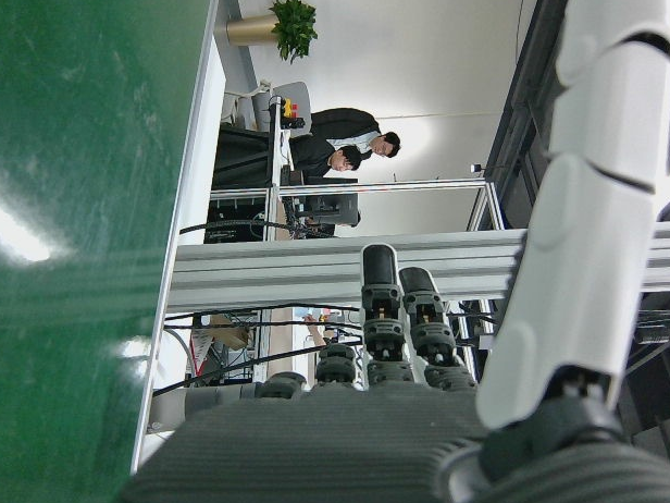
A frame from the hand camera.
Range to point x=23, y=29? Measure in meters. Digits only.

0.167

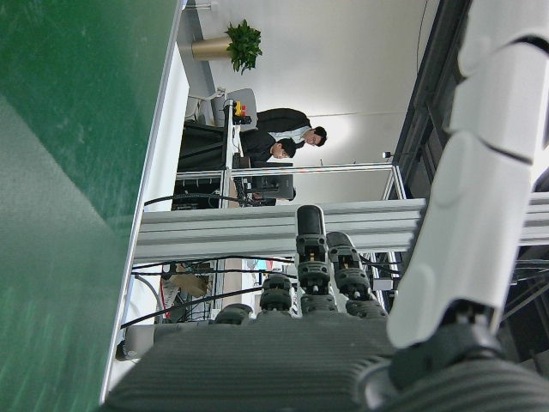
Range to point x=123, y=299? Measure in meters. Digits only.

0.316

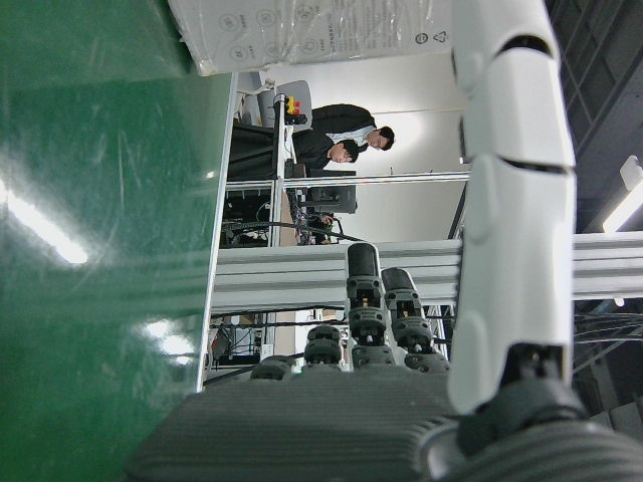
Range to point x=507, y=277? Measure in meters. Digits only.

0.067

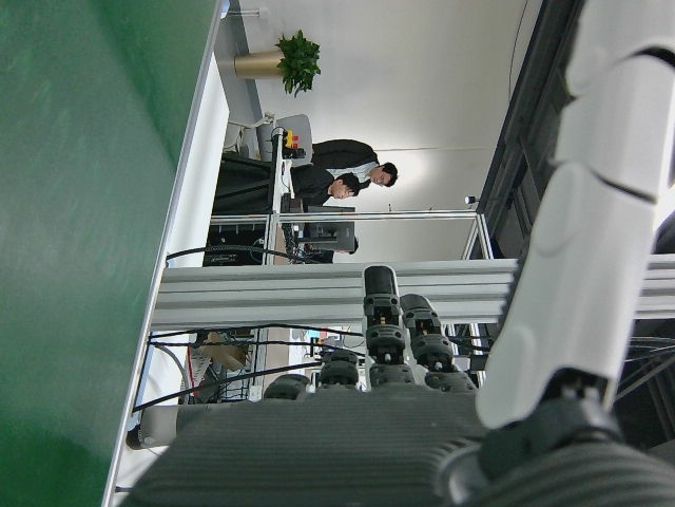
Range to point x=30, y=293? Measure in meters. Digits only.

0.197

